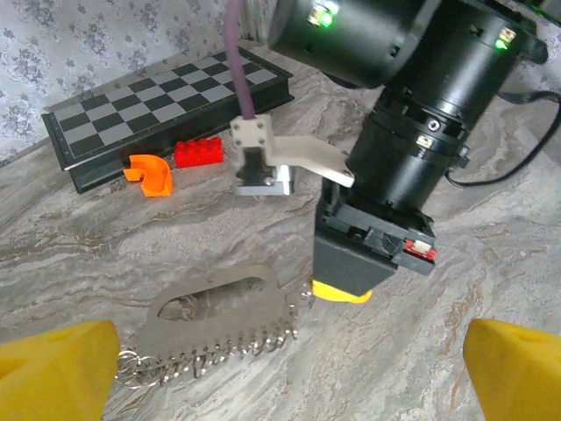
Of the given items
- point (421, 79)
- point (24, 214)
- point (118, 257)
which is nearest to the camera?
point (421, 79)

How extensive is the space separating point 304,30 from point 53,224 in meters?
0.403

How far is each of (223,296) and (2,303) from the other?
227 millimetres

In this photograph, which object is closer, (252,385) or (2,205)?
(252,385)

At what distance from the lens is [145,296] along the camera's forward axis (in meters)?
0.332

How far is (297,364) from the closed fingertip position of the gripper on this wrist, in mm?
203

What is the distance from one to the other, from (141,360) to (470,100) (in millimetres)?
304

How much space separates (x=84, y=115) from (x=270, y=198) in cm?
33.1

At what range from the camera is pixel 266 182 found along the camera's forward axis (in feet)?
0.691

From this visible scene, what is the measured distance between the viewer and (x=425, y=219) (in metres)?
0.204

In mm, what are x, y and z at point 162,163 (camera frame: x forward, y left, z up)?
(449, 160, 62)

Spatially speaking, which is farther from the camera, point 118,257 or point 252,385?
point 118,257

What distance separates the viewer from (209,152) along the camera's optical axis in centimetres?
46.0

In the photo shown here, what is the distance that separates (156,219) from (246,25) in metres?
0.637

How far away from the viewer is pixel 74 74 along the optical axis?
579 millimetres

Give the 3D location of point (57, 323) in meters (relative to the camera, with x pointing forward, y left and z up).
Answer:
(0.320, 0.214, -0.105)

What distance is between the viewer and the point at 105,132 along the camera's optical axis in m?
0.474

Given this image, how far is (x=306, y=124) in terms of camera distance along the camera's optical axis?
518mm

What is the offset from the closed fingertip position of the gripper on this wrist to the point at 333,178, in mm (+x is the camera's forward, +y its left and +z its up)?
(109, -27, 54)

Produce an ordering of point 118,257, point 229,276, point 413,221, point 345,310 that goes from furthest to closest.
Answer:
point 118,257, point 229,276, point 345,310, point 413,221

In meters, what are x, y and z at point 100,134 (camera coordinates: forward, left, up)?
(0.471, 0.254, 0.106)

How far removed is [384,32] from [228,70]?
48.0 cm

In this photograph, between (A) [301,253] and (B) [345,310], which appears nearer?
(B) [345,310]

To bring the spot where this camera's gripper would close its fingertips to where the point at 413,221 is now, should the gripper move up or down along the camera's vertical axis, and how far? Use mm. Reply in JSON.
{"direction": "up", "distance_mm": 29}

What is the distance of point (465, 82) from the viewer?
166 mm

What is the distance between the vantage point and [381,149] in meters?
0.191

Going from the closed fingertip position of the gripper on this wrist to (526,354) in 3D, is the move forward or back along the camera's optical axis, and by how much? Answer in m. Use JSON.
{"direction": "back", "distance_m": 0.022}
